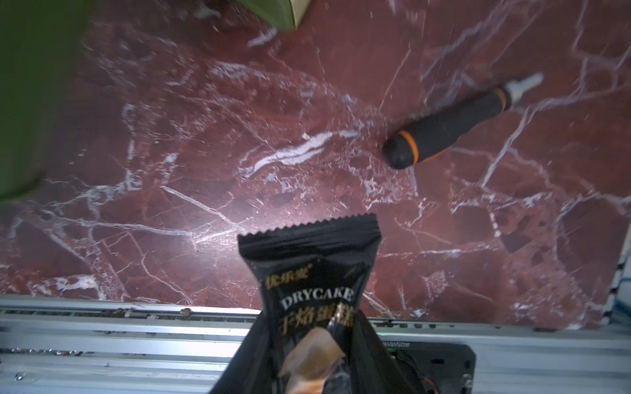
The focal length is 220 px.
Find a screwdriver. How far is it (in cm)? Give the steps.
Location: (432, 133)
Opposite edges: (386, 160), (541, 73)
Span in the image = sqrt((541 - 386)^2 + (160 - 73)^2) = 178 px
Real span ≈ 16.1 cm
Distance from the camera = focal length * real span / span in the image = 220 * 16.1 / 178 = 19.9 cm
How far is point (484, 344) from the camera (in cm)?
27.0
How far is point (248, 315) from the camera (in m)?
0.28
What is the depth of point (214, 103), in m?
0.23
